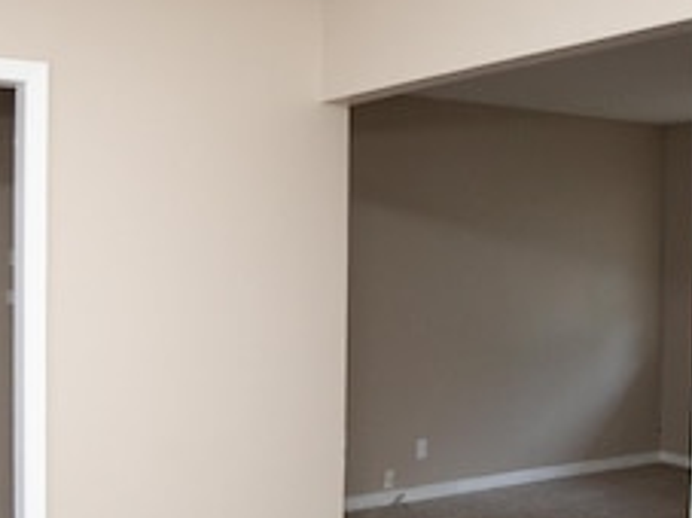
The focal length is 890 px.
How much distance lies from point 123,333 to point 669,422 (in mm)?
5310

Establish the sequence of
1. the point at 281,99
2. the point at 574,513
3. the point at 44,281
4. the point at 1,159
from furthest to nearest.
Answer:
the point at 574,513, the point at 1,159, the point at 281,99, the point at 44,281

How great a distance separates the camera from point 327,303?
341cm

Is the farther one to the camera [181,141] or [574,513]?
[574,513]

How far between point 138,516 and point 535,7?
2.02 m

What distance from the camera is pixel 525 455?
623cm

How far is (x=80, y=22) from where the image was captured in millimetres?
2805

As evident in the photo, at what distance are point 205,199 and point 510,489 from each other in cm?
372

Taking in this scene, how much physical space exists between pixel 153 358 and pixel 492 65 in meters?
1.44

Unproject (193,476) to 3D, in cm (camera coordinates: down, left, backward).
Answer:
(76, 55, -309)

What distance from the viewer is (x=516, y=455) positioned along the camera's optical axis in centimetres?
618

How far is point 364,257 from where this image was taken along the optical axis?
5.34 m

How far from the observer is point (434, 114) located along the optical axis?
5629mm

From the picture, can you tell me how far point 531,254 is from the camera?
20.5 ft

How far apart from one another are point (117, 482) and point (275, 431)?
63cm

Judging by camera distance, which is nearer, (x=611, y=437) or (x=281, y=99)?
(x=281, y=99)

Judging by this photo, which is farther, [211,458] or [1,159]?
[1,159]

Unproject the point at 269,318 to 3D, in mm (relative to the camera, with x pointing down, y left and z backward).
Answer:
(216, 294, -3250)

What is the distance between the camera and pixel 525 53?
100.0 inches

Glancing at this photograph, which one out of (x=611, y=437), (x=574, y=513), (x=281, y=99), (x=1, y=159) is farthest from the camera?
(x=611, y=437)

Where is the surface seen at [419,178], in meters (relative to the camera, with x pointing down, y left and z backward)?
(-0.50, -0.41, -5.60)

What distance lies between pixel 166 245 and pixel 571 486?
4096 mm

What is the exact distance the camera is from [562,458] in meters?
6.47
